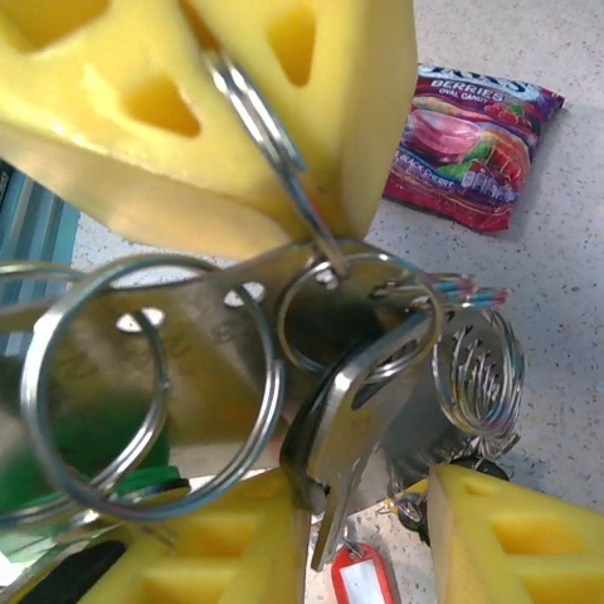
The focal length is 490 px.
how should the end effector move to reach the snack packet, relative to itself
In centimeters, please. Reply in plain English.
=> To get to the snack packet: 7.1 cm to the right, 2.4 cm up and 27.1 cm forward.
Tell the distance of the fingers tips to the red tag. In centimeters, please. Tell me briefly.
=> About 13.4 cm from the red tag.
